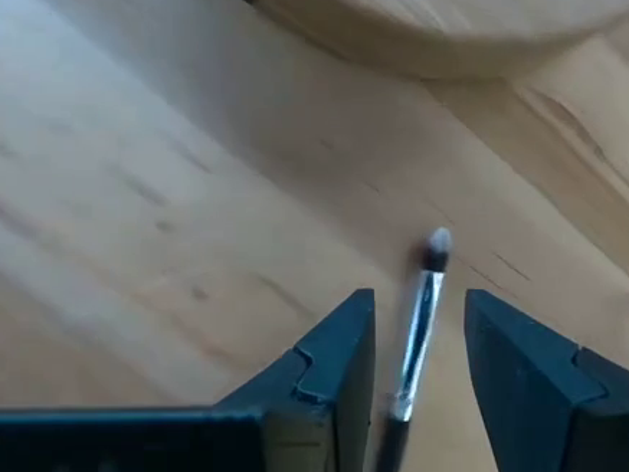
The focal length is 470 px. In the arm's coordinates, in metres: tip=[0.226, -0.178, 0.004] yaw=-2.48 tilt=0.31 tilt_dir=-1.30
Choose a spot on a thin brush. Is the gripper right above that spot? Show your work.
Thin brush: pixel (418, 312)
Going straight down, the gripper lands at: (416, 296)
Gap right in the picture ≈ 0.001 m
Gap up in the picture ≈ -0.004 m
Picture right, in the arm's axes = (cos(yaw), sin(yaw)) = (cos(-2.48), sin(-2.48)) = (-0.789, -0.614)
Picture up, in the arm's axes = (-sin(yaw), cos(yaw)) = (0.614, -0.789)
Move = gap right · picture right + gap up · picture up = 0.001 · (-0.789, -0.614) + (-0.004) · (0.614, -0.789) = (-0.003, 0.003) m
Target = tip + move = (0.226, -0.178) + (-0.003, 0.003) = (0.223, -0.175) m
Length of the move = √((-0.003)² + 0.003²) = 0.004 m
Lined up (within 0.02 m)? 0.004 < 0.02, so yes
